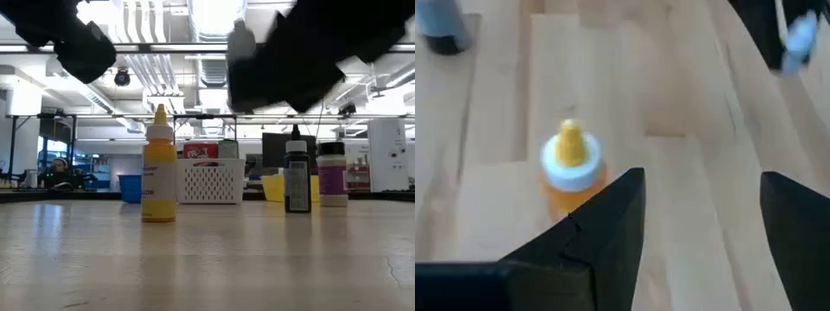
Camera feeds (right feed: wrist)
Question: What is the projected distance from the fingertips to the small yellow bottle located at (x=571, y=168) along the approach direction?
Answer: 5.9 cm in the pointing direction.

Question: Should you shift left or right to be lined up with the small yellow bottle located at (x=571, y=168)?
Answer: Easy: left.

